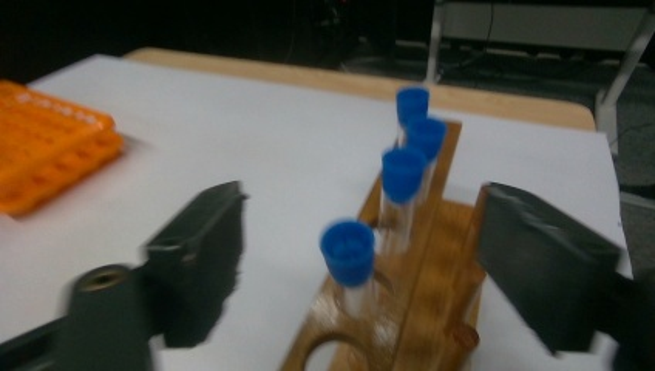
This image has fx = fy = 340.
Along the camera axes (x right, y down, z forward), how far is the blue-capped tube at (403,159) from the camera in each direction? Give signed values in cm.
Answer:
(2.9, -1.0, 12.8)
